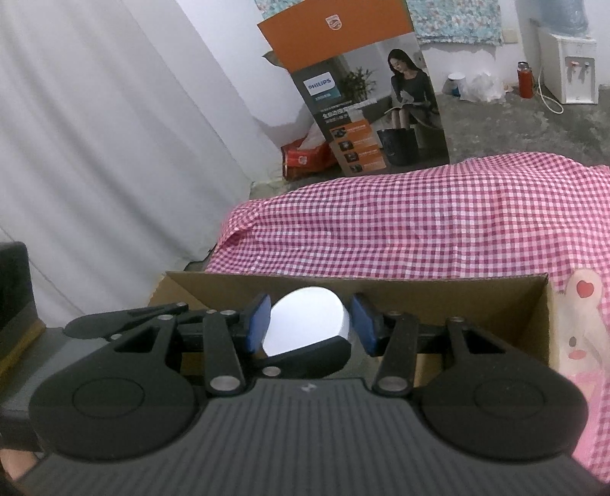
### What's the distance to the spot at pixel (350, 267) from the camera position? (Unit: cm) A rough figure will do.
30 cm.

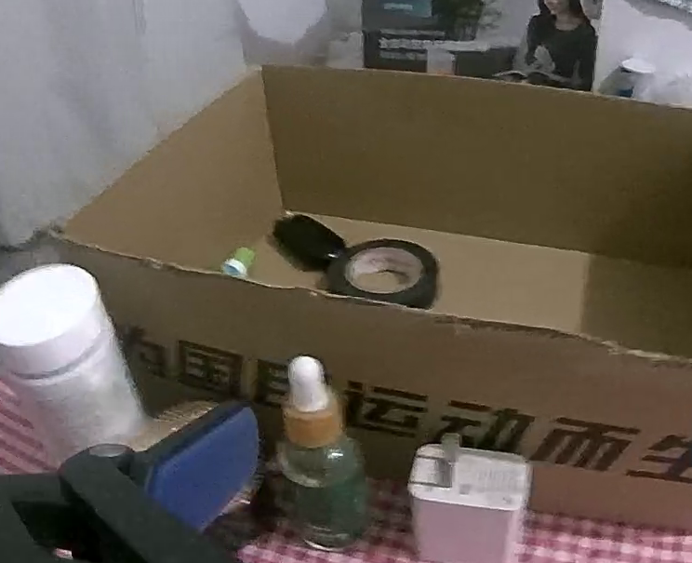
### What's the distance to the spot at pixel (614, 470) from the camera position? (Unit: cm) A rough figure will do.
25 cm.

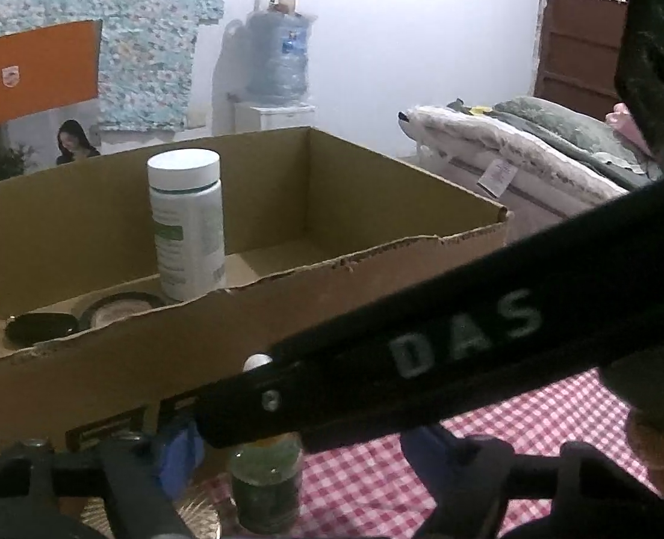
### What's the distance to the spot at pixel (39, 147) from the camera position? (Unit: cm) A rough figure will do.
91 cm.

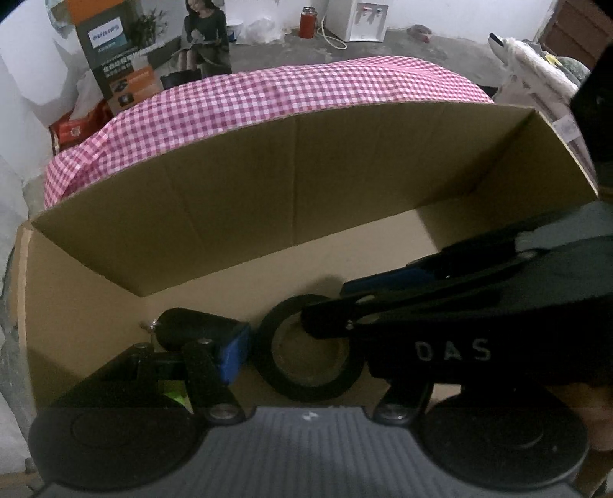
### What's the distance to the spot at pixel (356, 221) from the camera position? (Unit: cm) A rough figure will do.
21 cm.

